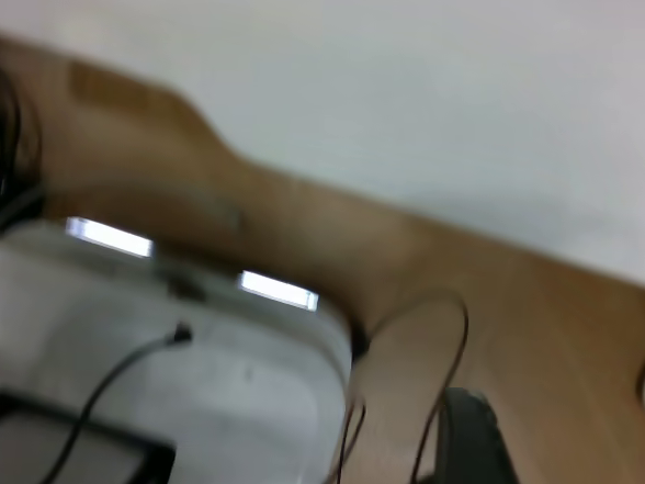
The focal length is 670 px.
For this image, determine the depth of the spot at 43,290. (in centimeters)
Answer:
I'd say 51.0 cm.
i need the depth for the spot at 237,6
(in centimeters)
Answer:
38.6 cm or so.
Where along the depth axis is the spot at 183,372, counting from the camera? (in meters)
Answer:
Roughly 0.514 m.
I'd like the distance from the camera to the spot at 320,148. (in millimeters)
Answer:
Maybe 394 mm.
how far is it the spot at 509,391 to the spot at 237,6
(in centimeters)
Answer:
I get 44.7 cm.
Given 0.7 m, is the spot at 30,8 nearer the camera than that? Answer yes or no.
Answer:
Yes.
